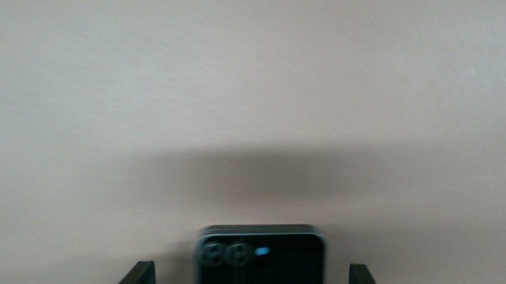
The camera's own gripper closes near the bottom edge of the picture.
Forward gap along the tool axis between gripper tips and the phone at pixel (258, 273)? 13 millimetres
